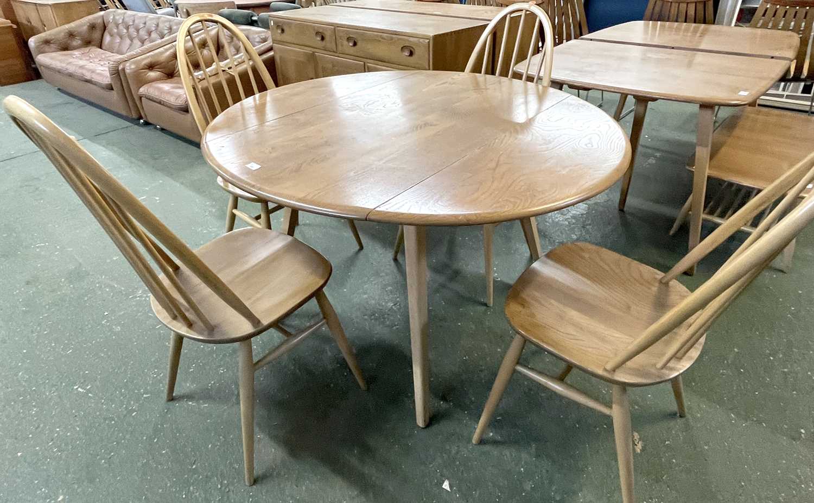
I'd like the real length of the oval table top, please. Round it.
1.1 metres.
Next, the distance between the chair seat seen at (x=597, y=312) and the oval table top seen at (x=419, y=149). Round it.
0.6 metres.
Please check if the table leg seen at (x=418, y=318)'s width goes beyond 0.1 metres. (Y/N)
N.
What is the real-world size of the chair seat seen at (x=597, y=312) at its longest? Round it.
0.5 metres.
